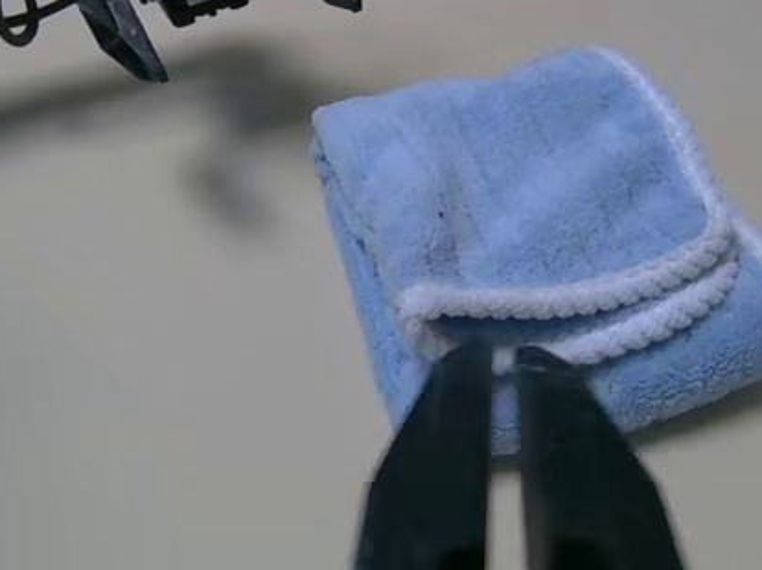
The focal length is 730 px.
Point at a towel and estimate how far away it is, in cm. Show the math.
Position in the image: (536, 205)
Endpoints: (355, 303), (724, 197)
Apparent span = sqrt((724 - 355)^2 + (303 - 197)^2) = 384 px
Actual span: about 11.9 cm
Distance = focal length * actual span / apparent span = 730 * 11.9 / 384 = 22.6 cm
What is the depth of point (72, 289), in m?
0.27
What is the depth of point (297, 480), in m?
0.20
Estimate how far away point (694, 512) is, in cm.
18.1
